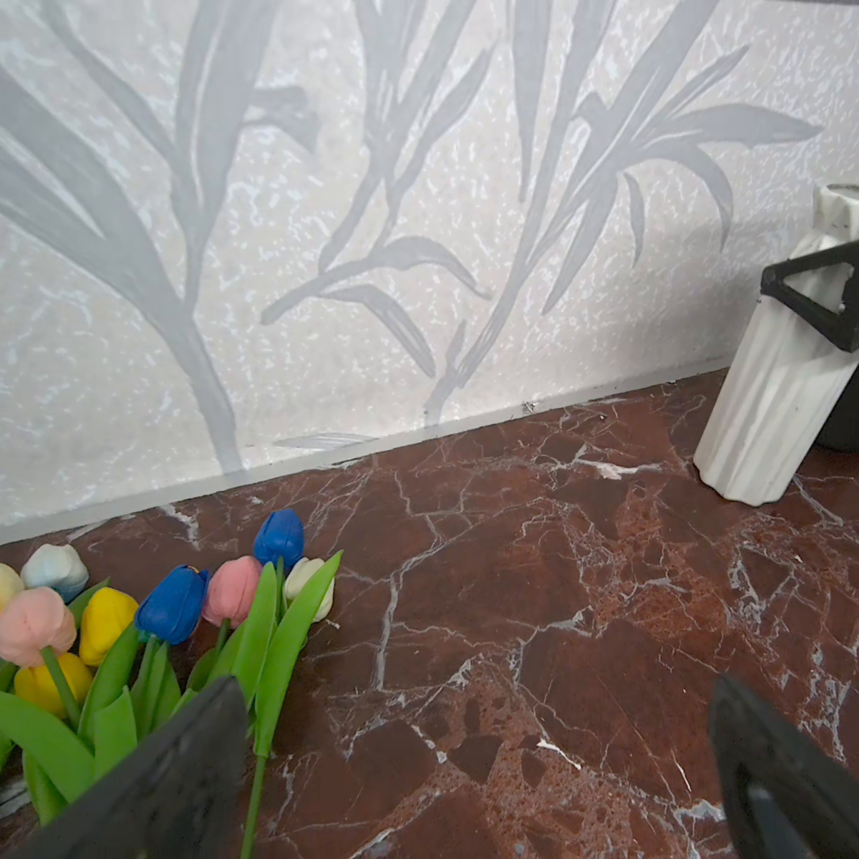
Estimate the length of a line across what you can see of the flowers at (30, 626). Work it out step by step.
Actual size ≈ 3.4 cm
Edges: (14, 596), (43, 649)
Size in pixels = √((43 − 14)² + (649 − 596)²) = 60 px
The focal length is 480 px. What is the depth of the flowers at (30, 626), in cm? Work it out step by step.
Depth = focal length × actual size ÷ size in pixels = 480 × 3.4 ÷ 60 = 27.2 cm
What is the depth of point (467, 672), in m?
0.323
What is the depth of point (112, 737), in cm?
24.9
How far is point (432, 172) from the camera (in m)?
0.400
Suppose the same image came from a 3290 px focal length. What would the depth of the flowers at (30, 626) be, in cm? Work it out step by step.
Depth = focal length × actual size ÷ size in pixels = 3290 × 3.4 ÷ 60 = 186.4 cm
